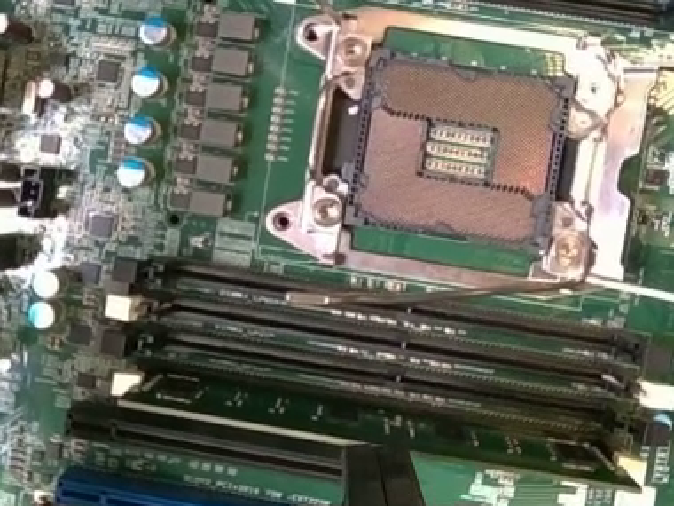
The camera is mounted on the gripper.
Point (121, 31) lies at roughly 0.203 m from the camera.
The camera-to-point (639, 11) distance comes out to 0.195 m.
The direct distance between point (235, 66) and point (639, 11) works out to 0.116 m.
